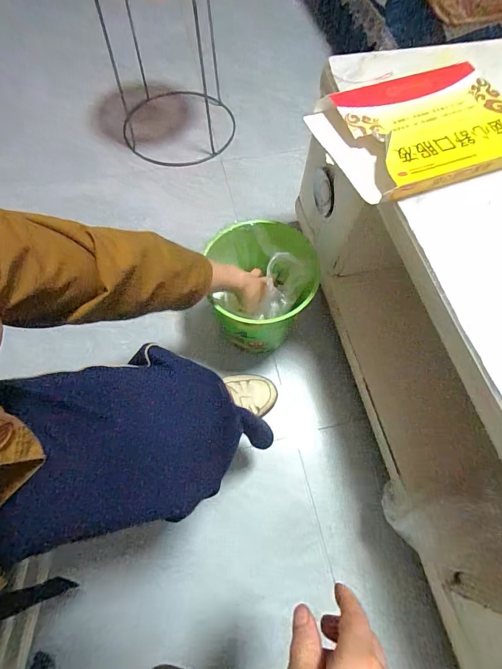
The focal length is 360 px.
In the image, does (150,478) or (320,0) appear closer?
(150,478)

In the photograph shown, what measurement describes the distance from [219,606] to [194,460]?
484mm

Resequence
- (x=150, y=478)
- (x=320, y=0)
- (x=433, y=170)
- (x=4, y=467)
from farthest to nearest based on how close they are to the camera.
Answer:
(x=320, y=0)
(x=433, y=170)
(x=150, y=478)
(x=4, y=467)

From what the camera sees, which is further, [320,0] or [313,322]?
[320,0]

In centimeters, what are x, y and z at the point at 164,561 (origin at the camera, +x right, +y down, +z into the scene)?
(-15.1, 38.5, 68.4)

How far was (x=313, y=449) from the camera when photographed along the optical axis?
75.3 cm

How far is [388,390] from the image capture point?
2.272 feet

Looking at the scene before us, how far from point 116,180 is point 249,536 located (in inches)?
38.70

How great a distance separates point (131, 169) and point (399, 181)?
0.862 m

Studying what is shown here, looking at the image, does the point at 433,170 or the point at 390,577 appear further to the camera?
the point at 390,577

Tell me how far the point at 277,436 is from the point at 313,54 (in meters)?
1.278

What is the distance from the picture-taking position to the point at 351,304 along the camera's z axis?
0.754m

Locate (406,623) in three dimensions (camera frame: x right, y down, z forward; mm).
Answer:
(254, 456, 640)

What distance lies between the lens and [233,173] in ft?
3.249

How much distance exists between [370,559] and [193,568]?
30.6 centimetres

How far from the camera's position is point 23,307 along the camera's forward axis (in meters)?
0.307

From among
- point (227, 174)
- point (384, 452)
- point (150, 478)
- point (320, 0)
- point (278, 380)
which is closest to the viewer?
point (150, 478)

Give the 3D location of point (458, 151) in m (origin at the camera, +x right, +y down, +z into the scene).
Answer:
(0.268, -0.241, 0.426)

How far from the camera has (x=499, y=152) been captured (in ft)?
1.394

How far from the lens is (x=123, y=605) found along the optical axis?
25.92 inches

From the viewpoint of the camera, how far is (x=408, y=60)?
0.520 metres

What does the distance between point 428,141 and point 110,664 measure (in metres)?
0.899

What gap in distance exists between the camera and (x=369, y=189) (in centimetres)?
42.3
